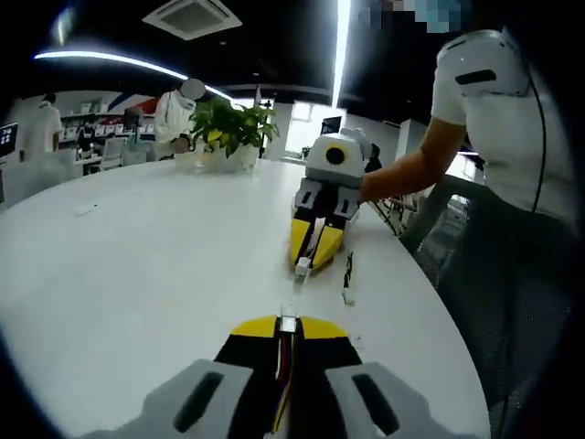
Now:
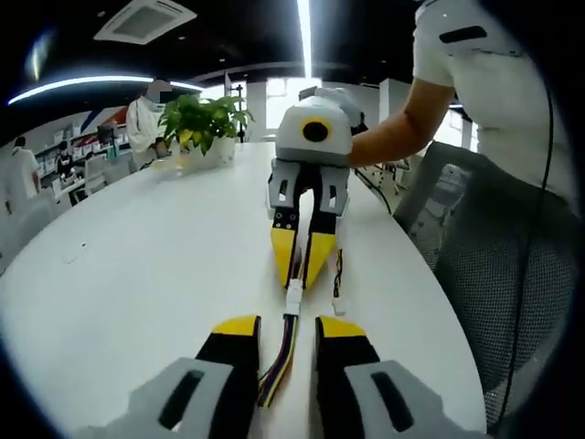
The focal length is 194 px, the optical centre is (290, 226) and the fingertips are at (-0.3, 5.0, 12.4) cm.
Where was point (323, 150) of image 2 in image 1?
[341, 172]
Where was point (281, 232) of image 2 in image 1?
[299, 222]
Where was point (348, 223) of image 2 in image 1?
[357, 234]
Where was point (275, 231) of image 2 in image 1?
[295, 221]
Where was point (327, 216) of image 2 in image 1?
[339, 218]
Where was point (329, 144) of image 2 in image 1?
[346, 167]
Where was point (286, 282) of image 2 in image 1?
[296, 259]
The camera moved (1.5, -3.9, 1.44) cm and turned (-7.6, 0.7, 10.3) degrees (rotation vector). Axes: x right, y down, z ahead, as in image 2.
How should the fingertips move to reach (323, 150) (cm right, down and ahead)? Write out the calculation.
Match in image 1: (341, 172)
Lens distortion: too large to triangulate
Estimated depth: about 17.4 cm
Right of the camera: about 3.1 cm
Down from the camera: about -7.3 cm
Offset = (right, down, depth) - fingertips = (3.1, -7.3, 17.4) - (-0.3, 5.0, 12.4) = (3.4, -12.3, 5.0) cm
If I closed now, would that point be between the fingertips? no
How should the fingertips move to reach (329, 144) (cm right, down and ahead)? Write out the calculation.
Match in image 1: (346, 167)
Lens distortion: too large to triangulate
Estimated depth: about 16.8 cm
Right of the camera: about 3.6 cm
Down from the camera: about -7.7 cm
Offset = (right, down, depth) - fingertips = (3.6, -7.7, 16.8) - (-0.3, 5.0, 12.4) = (3.9, -12.7, 4.4) cm
If I closed now, would that point be between the fingertips? no
